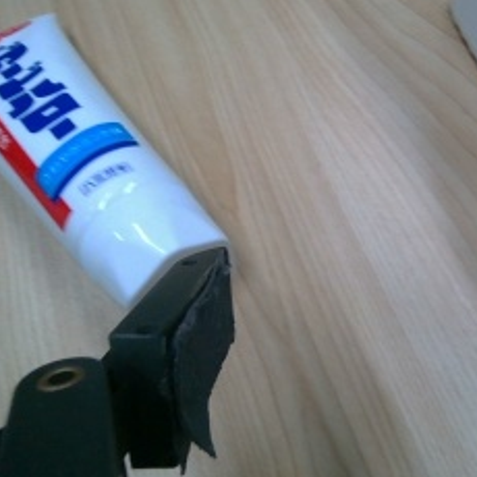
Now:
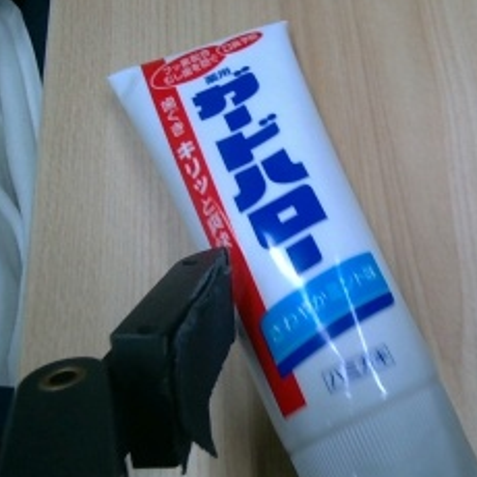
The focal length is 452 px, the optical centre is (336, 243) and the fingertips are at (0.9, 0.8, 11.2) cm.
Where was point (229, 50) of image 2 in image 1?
[3, 35]
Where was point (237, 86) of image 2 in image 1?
[11, 54]
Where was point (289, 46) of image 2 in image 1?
[56, 27]
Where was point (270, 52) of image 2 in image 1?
[37, 30]
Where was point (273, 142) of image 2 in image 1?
[38, 76]
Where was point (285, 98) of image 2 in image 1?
[49, 52]
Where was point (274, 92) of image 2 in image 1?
[41, 50]
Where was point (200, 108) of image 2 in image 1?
out of view
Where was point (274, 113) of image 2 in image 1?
[39, 60]
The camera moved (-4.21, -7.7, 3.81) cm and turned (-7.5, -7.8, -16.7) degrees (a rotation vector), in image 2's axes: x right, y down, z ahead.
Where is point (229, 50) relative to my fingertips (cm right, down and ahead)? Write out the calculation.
Same point in image 1: (3, 35)
Lens distortion: small
With the camera's turn undone = (3, 35) rotated by (7.5, 7.8, 16.7) degrees = (146, -102)
Parallax in y = -102 - 50 = -152 px
Pixels from centre = -102 - 243 = -345 px
Depth = (focal length * move down - pixels from centre * move ahead) / parallax = (452 * (-7.7) - (-345) * 3.81) / (-152) = (-3480.4 - (-1314.45)) / (-152) = -2165.95 / (-152) = 14.2 cm
Right of the camera = (x - centre x) * depth / focal length = (229 - 336) * 14.2 / 452 = -3.4 cm
Down from the camera = (y - centre y) * depth / focal length = (50 - 243) * 14.2 / 452 = -6.1 cm
From the fingertips = (right, down, depth) - fingertips = (-3.4, -6.1, 14.2) - (0.9, 0.8, 11.2) = (-4.3, -6.9, 3.0) cm
Between the fingers? no
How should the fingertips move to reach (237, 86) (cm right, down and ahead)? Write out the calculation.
Same point in image 1: (11, 54)
Lens distortion: small
With the camera's turn undone = (11, 54) rotated by (7.5, 7.8, 16.7) degrees = (149, -80)
Parallax in y = -80 - 86 = -166 px
Pixels from centre = -80 - 243 = -323 px
Depth = (focal length * move down - pixels from centre * move ahead) / parallax = (452 * (-7.7) - (-323) * 3.81) / (-166) = (-3480.4 - (-1230.63)) / (-166) = -2249.77 / (-166) = 13.6 cm
Right of the camera = (x - centre x) * depth / focal length = (237 - 336) * 13.6 / 452 = -3.0 cm
Down from the camera = (y - centre y) * depth / focal length = (86 - 243) * 13.6 / 452 = -4.7 cm
From the fingertips = (right, down, depth) - fingertips = (-3.0, -4.7, 13.6) - (0.9, 0.8, 11.2) = (-3.9, -5.5, 2.4) cm
Between the fingers? no
